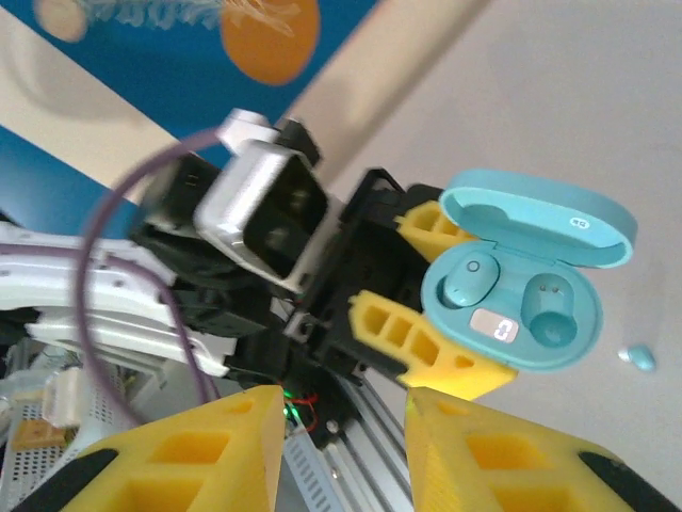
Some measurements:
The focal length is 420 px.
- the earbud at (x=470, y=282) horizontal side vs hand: right
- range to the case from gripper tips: 8 centimeters
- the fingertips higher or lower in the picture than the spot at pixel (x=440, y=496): higher
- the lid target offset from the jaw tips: 6 centimeters to the right, 3 centimeters up, 5 centimeters forward
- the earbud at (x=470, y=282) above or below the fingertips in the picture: above
